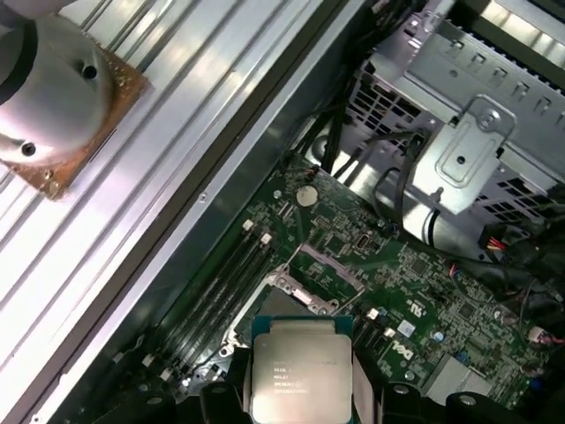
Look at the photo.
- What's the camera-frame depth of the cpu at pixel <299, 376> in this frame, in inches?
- 5.7 inches.
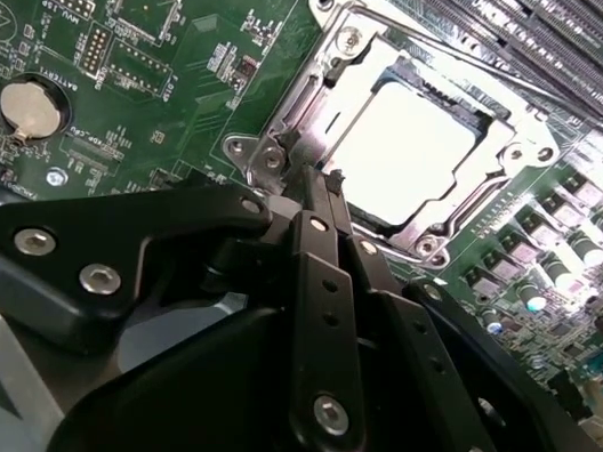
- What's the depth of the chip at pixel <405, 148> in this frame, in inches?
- 6.0 inches.
